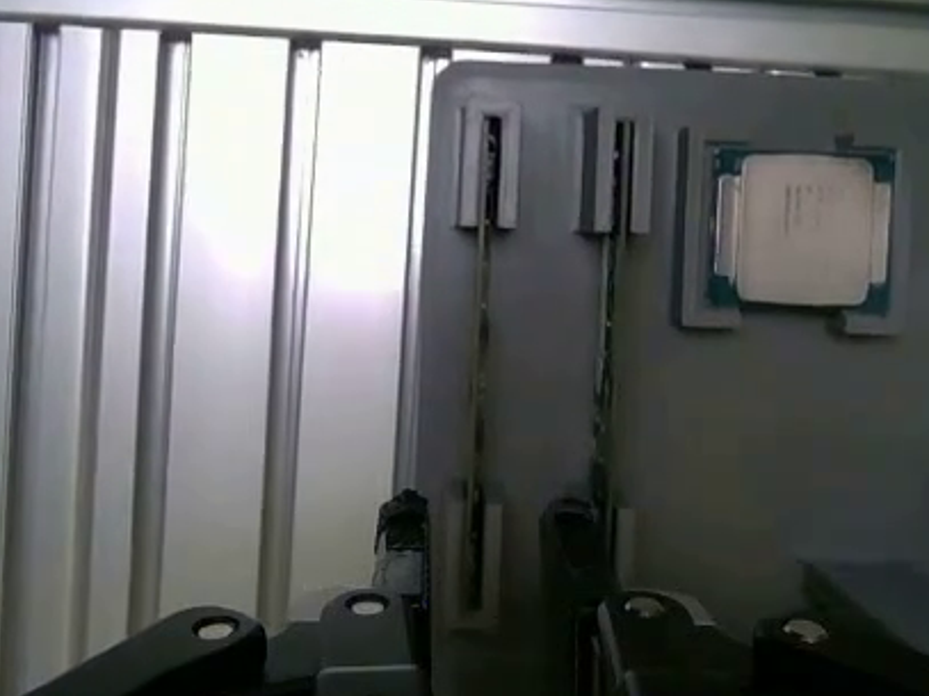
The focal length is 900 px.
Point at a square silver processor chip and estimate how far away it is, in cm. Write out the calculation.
Pixel: (804, 220)
Opposite edges: (715, 225), (888, 231)
Size in pixels = √((888 - 715)² + (231 - 225)²) = 173 px
Real size ≈ 4.9 cm
Depth = focal length · real size / size in pixels = 900 · 4.9 / 173 = 25.5 cm
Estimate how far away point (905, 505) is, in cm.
26.3
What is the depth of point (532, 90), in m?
0.262
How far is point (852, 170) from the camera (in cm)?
24.9
